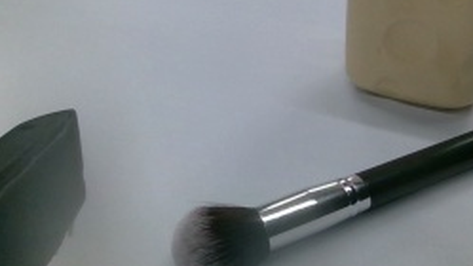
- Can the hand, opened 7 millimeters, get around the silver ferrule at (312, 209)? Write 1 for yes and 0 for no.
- 0
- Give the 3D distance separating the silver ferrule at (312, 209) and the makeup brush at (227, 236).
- Around 4.0 centimeters
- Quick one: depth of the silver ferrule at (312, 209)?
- Around 17.8 centimeters
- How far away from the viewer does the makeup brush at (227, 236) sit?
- Around 16.3 centimeters
